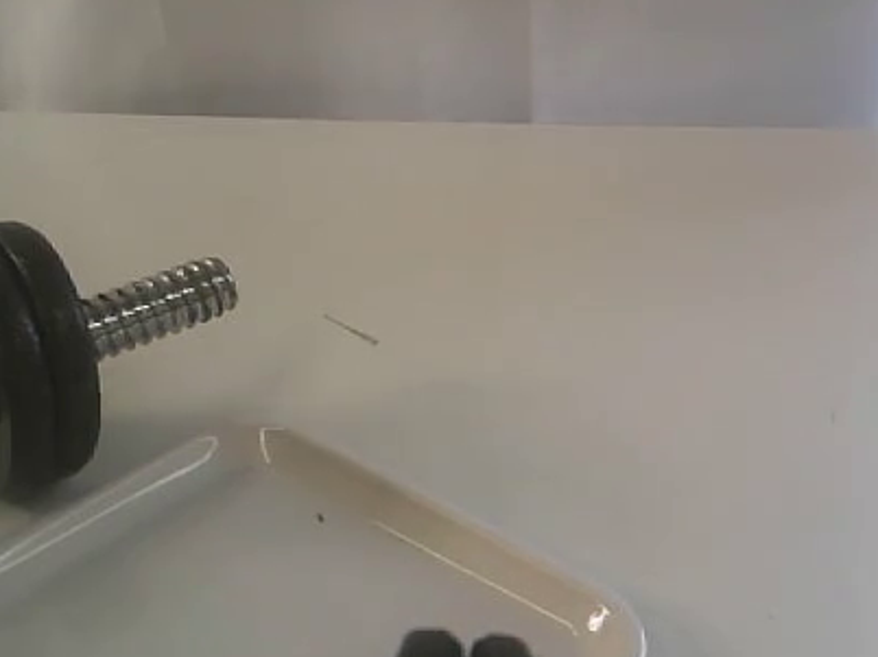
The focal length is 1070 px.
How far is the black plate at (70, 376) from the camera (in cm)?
38.5
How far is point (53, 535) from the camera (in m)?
0.404
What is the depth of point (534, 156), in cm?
72.6
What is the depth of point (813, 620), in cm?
36.8
